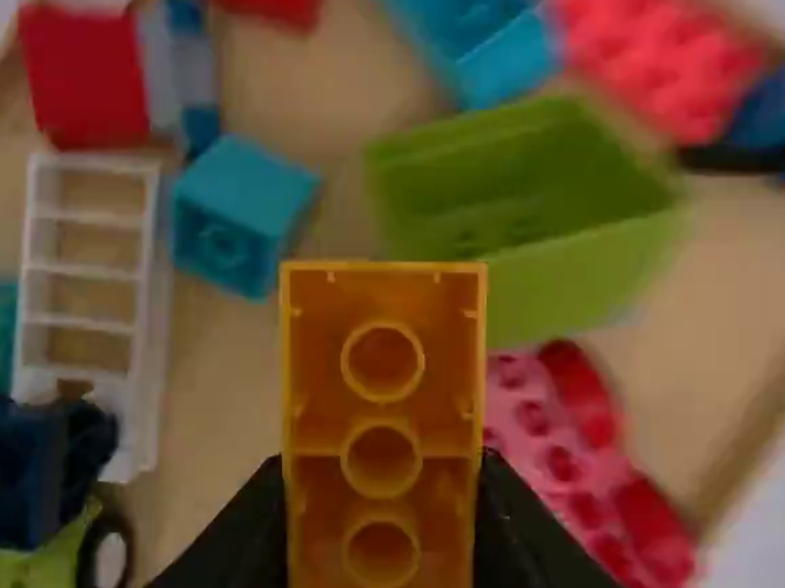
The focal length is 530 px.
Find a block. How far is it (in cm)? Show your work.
Location: (385, 350)
Edge pixels: (284, 434), (480, 434)
Apparent size = 480 - 284 = 196 px
Real size ≈ 3.1 cm
Depth = focal length * real size / apparent size = 530 * 3.1 / 196 = 8.4 cm
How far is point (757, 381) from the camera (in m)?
0.17
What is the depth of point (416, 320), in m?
0.09
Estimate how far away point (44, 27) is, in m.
0.14
